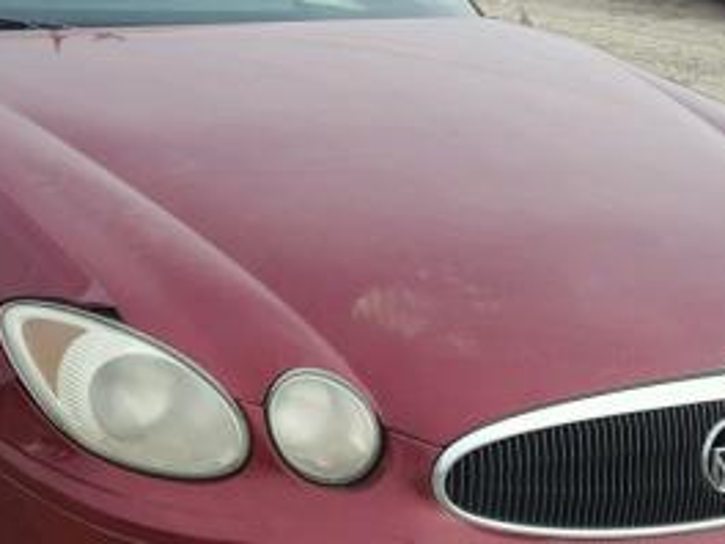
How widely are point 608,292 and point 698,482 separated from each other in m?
0.30

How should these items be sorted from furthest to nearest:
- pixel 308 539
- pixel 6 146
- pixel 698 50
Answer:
1. pixel 698 50
2. pixel 6 146
3. pixel 308 539

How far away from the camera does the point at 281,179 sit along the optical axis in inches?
102

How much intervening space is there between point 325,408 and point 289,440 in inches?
2.6

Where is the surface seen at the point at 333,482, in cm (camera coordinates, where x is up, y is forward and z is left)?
(-27, 216, 4)

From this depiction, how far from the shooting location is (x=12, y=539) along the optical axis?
223 centimetres

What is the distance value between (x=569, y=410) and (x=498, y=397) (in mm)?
99

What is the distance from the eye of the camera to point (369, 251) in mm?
2422

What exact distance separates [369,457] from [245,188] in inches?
21.8

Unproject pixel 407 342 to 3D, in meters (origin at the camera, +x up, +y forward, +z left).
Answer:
(-0.09, 2.27, -0.06)

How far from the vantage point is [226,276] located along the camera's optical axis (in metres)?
2.30

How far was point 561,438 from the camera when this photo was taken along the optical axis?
2.25 m

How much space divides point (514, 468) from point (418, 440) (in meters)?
0.14

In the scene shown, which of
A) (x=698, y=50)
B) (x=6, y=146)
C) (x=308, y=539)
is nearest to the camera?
(x=308, y=539)

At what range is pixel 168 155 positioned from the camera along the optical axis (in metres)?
2.62

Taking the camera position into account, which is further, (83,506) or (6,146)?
(6,146)

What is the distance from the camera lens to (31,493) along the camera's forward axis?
2175 mm

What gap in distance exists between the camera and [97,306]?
2206 mm

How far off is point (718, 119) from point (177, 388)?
5.31 ft

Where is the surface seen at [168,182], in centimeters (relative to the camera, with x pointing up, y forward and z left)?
(14, 252, 29)

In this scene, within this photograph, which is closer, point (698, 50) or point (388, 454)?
point (388, 454)

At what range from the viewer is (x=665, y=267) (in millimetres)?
2536
